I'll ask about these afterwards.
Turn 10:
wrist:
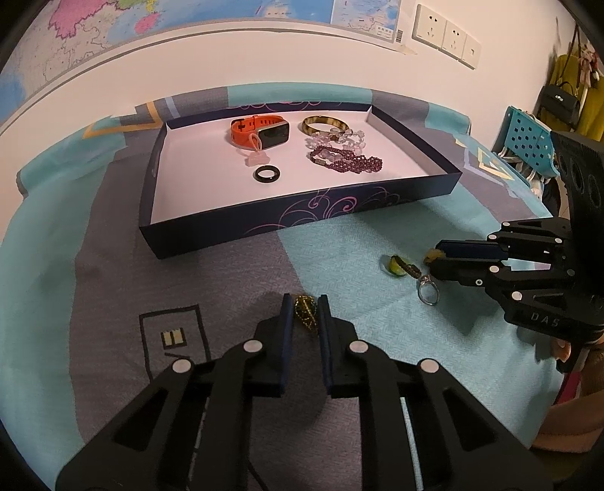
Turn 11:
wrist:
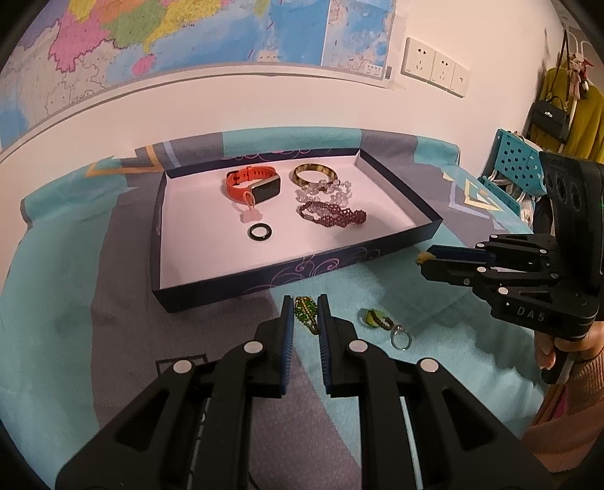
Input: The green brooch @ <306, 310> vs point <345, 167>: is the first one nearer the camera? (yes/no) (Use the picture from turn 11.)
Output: yes
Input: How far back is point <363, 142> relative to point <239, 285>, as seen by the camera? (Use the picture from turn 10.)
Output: The range offset of point <363, 142> beyond point <239, 285> is 11.6 centimetres.
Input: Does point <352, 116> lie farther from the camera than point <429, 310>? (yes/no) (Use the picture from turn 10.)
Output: yes
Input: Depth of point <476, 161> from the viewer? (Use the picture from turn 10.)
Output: As far as I can tell, point <476, 161> is 31.5 centimetres from the camera.
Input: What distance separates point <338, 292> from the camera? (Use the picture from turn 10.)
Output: The image puts point <338, 292> at a depth of 13.7 centimetres.
